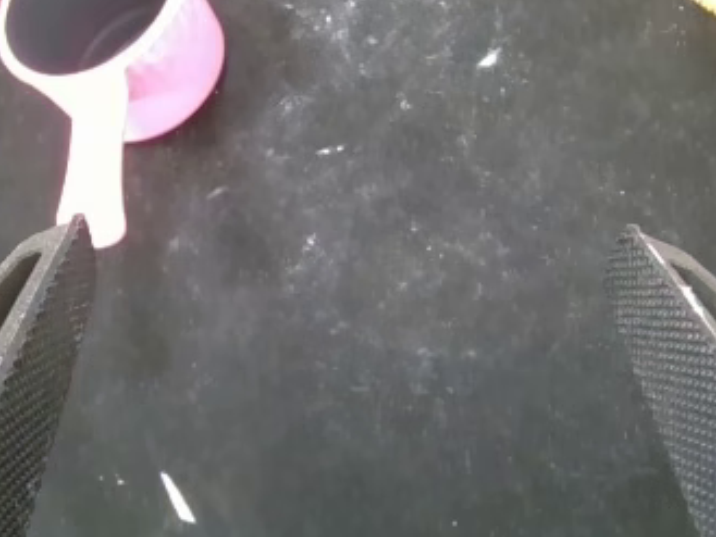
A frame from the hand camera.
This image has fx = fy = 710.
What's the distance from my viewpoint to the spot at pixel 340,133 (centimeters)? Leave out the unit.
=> 29.6
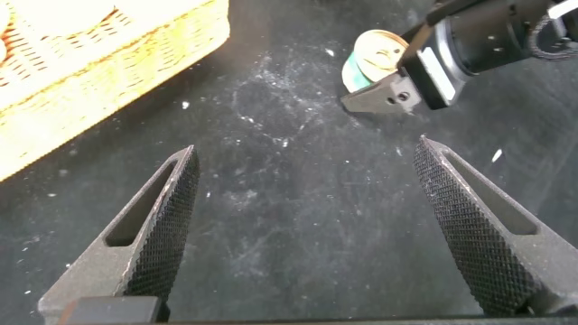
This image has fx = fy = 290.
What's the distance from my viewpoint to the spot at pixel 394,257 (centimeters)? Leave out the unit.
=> 24.7
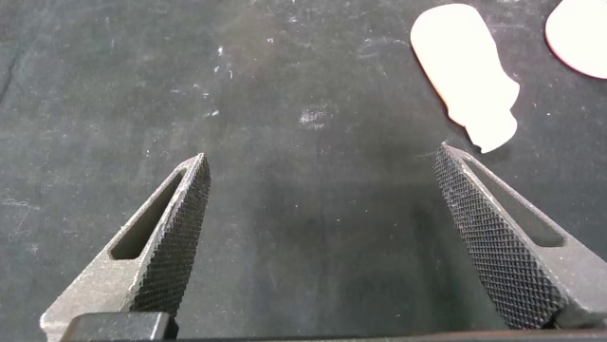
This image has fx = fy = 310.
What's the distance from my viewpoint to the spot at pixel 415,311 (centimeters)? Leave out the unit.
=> 18.5
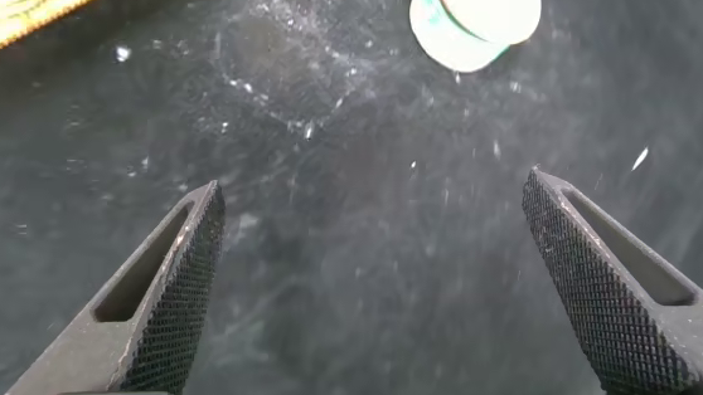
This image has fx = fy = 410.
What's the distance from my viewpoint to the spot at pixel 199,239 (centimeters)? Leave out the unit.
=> 10.2
